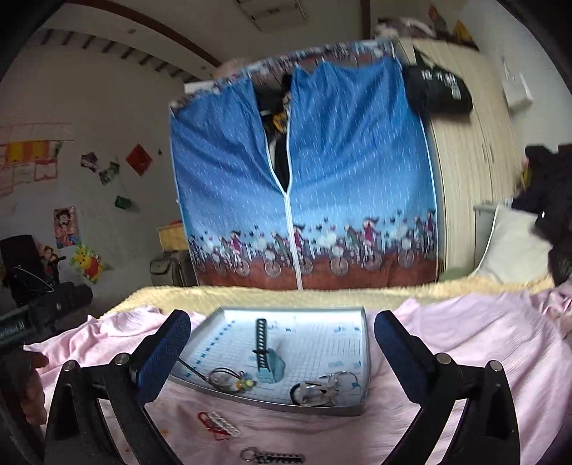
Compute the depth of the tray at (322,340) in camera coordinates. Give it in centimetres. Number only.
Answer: 39.9
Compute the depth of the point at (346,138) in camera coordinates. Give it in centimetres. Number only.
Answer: 96.1
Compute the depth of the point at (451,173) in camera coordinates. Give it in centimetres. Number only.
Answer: 85.6
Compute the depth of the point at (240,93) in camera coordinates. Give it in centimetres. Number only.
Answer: 106.3
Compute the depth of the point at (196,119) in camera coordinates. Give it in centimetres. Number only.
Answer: 118.0
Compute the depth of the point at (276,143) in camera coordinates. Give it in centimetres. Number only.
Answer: 110.7
